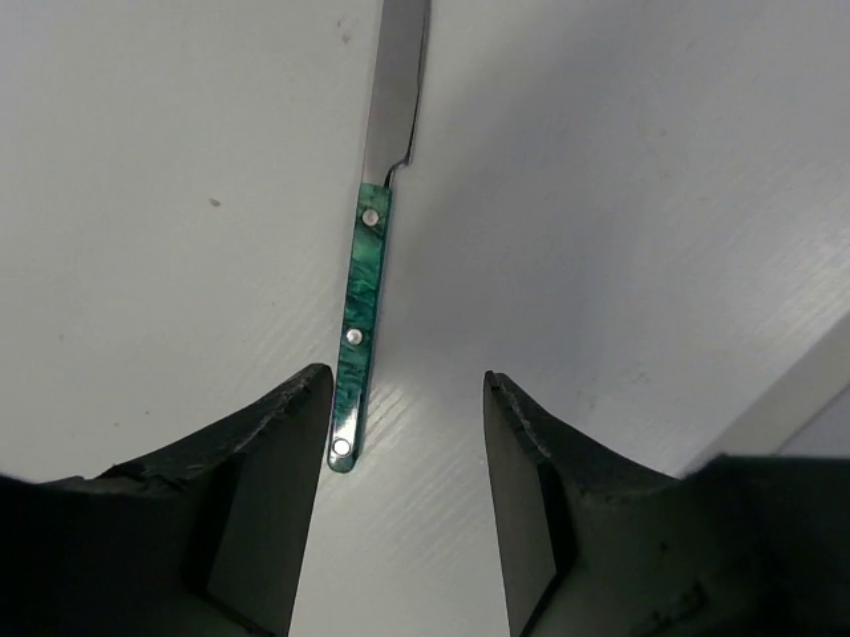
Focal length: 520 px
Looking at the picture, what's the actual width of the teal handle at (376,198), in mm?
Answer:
13 mm
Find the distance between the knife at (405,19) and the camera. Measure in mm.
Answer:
190 mm
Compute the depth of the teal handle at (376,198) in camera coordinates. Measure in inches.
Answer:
7.7 in
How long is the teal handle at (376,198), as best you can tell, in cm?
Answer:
11.5 cm
